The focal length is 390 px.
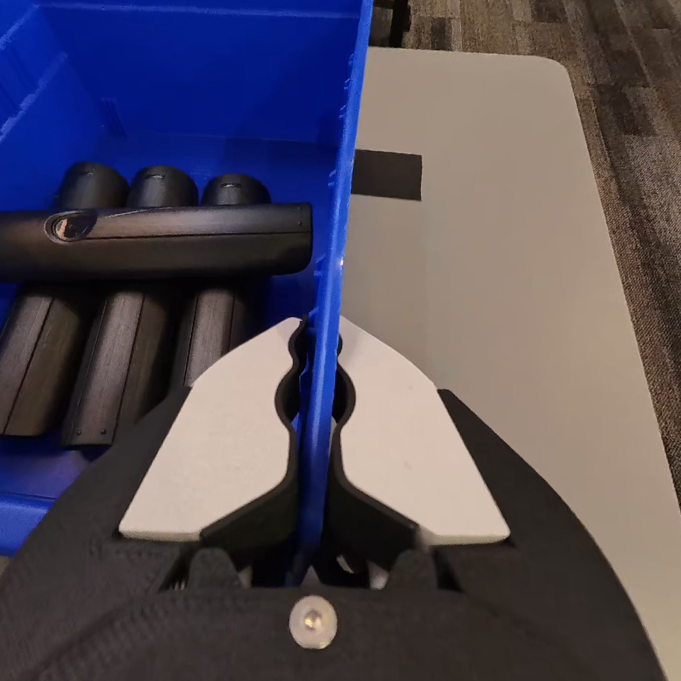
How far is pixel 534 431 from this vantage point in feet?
0.64

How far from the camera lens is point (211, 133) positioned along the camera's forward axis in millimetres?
286

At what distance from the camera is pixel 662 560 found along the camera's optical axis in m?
0.17

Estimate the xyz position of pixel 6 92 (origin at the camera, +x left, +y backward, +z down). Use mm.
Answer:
(188, -210, -139)

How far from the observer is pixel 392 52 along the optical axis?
362 mm

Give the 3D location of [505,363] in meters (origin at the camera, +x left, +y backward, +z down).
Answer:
(-0.086, -0.213, 0.012)

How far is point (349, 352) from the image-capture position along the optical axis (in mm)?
108

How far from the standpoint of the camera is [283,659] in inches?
1.77

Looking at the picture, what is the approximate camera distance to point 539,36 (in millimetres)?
1903

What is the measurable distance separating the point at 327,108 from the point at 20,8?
0.603ft

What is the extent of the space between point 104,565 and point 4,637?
1.3 cm

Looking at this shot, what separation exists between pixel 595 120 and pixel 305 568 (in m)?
2.01

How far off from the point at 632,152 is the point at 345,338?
1.87 m

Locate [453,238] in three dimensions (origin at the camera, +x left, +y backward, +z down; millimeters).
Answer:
(-71, -255, -64)

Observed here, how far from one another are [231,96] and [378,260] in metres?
0.15

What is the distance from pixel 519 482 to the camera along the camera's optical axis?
0.244 ft

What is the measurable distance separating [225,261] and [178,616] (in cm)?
16.2

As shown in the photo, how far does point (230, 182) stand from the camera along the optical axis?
0.23 meters
